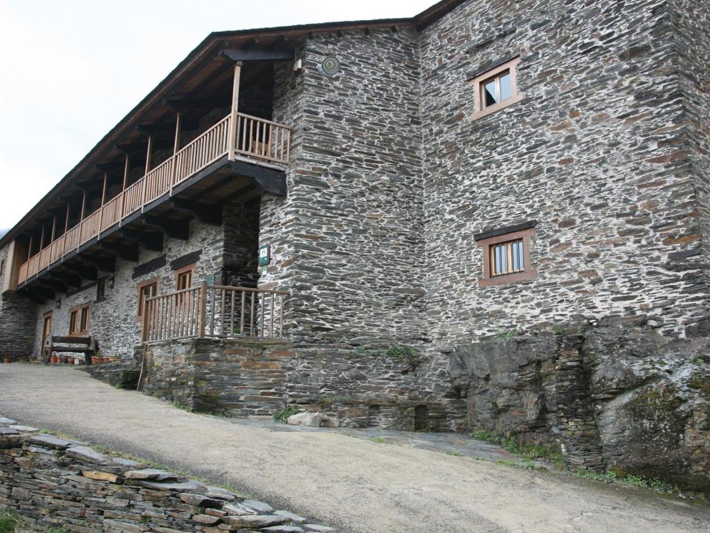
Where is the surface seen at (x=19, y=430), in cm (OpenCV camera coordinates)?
(-416, 203, 838)

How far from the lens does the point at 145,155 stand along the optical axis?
797 inches

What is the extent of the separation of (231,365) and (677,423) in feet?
24.4

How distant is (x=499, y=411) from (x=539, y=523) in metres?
4.94

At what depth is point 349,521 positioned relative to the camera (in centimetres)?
652

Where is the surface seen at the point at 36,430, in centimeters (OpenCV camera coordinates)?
(-397, 204, 841)

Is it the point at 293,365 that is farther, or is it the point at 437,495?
the point at 293,365

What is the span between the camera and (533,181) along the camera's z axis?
12.4 meters

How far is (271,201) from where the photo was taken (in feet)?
46.2

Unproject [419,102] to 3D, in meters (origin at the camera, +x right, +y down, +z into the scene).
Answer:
(1.53, -3.89, 15.42)

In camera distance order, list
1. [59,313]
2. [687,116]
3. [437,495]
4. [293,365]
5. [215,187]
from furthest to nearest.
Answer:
[59,313] → [215,187] → [293,365] → [687,116] → [437,495]

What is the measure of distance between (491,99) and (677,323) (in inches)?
246

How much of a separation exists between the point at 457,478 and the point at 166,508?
377cm

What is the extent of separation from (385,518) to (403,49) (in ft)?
38.7

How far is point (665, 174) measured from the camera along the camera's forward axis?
10.6 m

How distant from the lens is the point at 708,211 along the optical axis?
1045cm

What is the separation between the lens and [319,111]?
14058mm

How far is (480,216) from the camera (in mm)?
13384

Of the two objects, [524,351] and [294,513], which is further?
[524,351]

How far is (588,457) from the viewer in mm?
9702

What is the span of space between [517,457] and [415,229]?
5884mm

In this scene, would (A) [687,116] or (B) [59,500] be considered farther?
(A) [687,116]

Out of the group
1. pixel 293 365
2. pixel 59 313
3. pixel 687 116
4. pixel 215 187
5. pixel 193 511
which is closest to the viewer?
pixel 193 511
